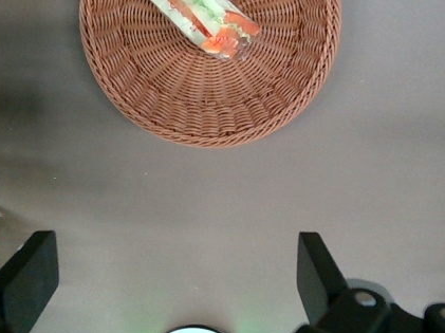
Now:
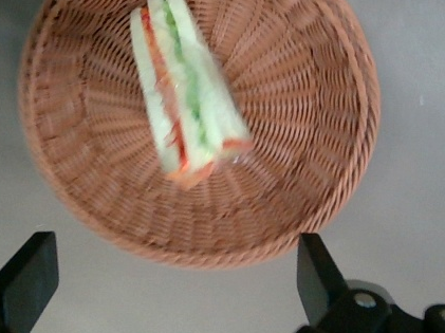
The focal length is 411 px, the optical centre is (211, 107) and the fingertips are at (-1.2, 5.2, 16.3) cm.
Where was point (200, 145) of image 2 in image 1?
[212, 19]
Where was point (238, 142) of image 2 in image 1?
[239, 14]
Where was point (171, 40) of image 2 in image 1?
out of view
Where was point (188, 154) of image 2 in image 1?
[209, 29]
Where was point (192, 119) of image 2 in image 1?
[201, 8]
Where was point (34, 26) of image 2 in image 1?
[81, 15]
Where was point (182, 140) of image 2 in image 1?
[201, 24]
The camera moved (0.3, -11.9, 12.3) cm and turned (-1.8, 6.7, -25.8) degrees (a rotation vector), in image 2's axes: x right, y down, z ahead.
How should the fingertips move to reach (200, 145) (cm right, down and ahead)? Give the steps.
Same point in image 1: (212, 19)
Lens distortion: small
Without the rotation = (212, 19) rotated by (1.8, -6.7, 25.8) degrees = (207, 4)
Disparity in y = 4 - 145 = -141 px
Pixels from centre = 4 - 107 = -103 px
Depth = (focal length * move down - pixels from centre * move ahead) / disparity = (411 * (-11.9) - (-103) * 12.3) / (-141) = (-4890.9 - (-1266.9)) / (-141) = -3624 / (-141) = 25.7 cm
Right of the camera = (x - centre x) * depth / focal length = (200 - 211) * 25.7 / 411 = -0.7 cm
Down from the camera = (y - centre y) * depth / focal length = (145 - 107) * 25.7 / 411 = 2.4 cm
Offset = (right, down, depth) - fingertips = (-0.7, 2.4, 25.7) - (-1.2, 5.2, 16.3) = (0.5, -2.8, 9.4) cm
Would the fingertips close on that exact spot? no
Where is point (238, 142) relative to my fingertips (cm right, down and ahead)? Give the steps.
Same point in image 1: (239, 14)
Lens distortion: small
Without the rotation = (239, 14) rotated by (1.8, -6.7, 25.8) degrees = (233, 12)
Disparity in y = 12 - 142 = -130 px
Pixels from centre = 12 - 107 = -95 px
Depth = (focal length * move down - pixels from centre * move ahead) / disparity = (411 * (-11.9) - (-95) * 12.3) / (-130) = (-4890.9 - (-1168.5)) / (-130) = -3722.4 / (-130) = 28.6 cm
Right of the camera = (x - centre x) * depth / focal length = (238 - 211) * 28.6 / 411 = 1.9 cm
Down from the camera = (y - centre y) * depth / focal length = (142 - 107) * 28.6 / 411 = 2.4 cm
Offset = (right, down, depth) - fingertips = (1.9, 2.4, 28.6) - (-1.2, 5.2, 16.3) = (3.1, -2.8, 12.3) cm
Would the fingertips close on that exact spot? no
